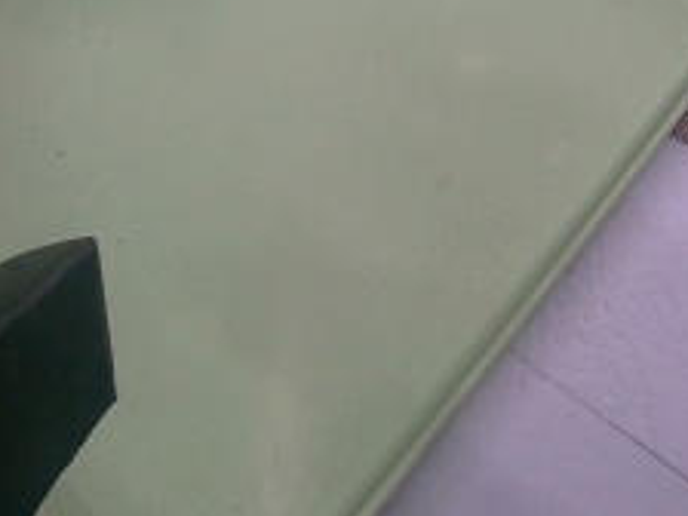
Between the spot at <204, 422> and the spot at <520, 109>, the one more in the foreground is the spot at <204, 422>.
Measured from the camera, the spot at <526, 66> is 0.22 m away.
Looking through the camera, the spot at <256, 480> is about 0.17 m away.
